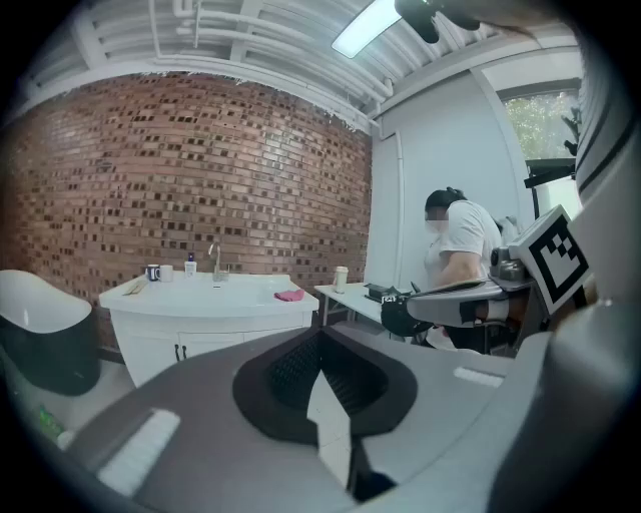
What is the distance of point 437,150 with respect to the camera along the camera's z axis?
3.169ft

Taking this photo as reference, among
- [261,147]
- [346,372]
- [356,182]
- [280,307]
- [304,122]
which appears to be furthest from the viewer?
[356,182]

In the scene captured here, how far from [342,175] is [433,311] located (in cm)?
148.9

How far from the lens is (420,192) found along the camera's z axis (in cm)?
113.0

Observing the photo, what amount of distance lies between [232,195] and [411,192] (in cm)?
145.9

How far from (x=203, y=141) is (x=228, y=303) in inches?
43.08

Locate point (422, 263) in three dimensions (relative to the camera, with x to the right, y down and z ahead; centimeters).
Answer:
(82.9, 7.1, 110.0)

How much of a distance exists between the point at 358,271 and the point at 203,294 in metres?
1.351

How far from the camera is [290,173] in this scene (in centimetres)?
111.4

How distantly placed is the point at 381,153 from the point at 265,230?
151.4cm

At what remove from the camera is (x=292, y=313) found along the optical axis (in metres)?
0.705

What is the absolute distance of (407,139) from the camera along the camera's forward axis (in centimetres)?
119.5

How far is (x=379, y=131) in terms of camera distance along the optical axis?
4.787ft

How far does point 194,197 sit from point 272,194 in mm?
545

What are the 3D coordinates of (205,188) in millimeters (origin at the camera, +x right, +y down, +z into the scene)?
(-761, -435, 818)

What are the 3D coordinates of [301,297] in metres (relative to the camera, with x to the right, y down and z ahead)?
(-0.101, 0.232, 0.799)

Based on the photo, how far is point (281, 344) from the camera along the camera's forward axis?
0.260 ft

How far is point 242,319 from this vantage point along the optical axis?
0.588 meters

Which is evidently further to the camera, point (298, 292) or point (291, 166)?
point (291, 166)

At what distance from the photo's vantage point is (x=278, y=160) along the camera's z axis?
1.052 m

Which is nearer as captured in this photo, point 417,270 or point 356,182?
point 417,270

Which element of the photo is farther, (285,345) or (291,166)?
(291,166)

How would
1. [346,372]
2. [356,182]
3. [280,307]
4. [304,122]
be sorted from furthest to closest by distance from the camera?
[356,182] → [304,122] → [280,307] → [346,372]
